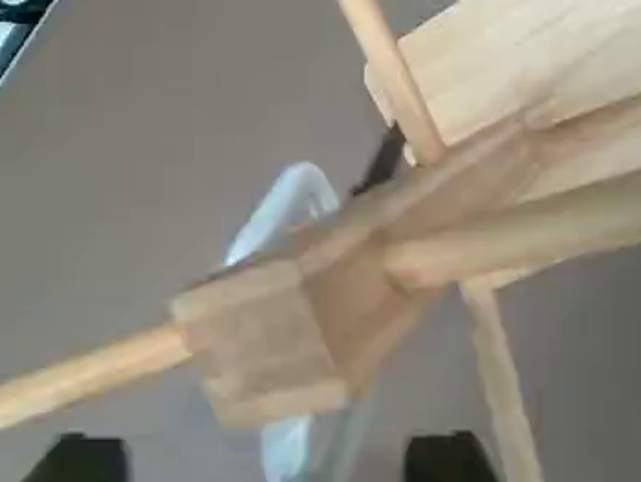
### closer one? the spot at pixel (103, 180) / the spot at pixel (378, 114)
the spot at pixel (378, 114)

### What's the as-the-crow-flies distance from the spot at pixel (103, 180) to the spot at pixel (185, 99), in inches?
4 inches

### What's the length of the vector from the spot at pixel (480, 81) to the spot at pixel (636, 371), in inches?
8 inches

